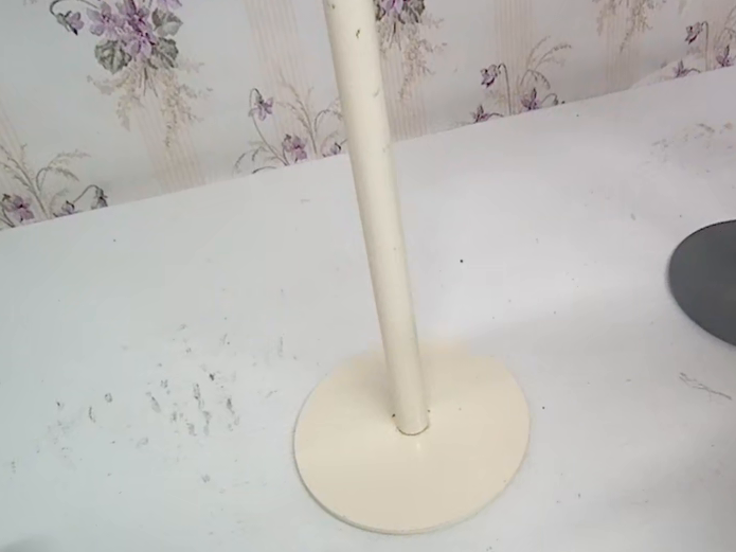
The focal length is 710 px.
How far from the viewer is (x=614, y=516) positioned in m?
0.353

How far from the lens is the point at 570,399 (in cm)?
41.8

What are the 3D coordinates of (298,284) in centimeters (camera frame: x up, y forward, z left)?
(-0.9, 54.1, 4.6)

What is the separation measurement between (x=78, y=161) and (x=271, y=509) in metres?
0.379

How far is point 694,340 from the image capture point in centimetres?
43.7

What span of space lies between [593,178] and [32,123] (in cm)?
45.0

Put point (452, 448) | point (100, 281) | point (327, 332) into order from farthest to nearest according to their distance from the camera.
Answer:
point (100, 281) > point (327, 332) > point (452, 448)

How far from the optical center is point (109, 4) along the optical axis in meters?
0.607

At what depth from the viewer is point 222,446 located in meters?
0.435

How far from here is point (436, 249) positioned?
54.8cm

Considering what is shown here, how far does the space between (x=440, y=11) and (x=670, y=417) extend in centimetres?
41.9

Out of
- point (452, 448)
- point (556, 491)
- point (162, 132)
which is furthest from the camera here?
point (162, 132)

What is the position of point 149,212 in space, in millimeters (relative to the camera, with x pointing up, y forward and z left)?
(43, 639, 172)

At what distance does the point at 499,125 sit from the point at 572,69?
0.114m

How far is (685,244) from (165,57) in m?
0.433

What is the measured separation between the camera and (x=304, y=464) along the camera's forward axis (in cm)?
41.2

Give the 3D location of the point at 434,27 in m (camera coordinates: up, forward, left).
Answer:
(0.206, 0.675, -0.067)

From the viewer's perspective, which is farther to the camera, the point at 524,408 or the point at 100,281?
the point at 100,281

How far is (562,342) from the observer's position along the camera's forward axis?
45.6 cm

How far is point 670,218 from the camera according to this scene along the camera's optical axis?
1.765 ft

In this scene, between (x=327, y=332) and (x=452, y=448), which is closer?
(x=452, y=448)

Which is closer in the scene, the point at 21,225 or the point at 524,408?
the point at 524,408

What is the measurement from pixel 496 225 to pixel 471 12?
8.53 inches
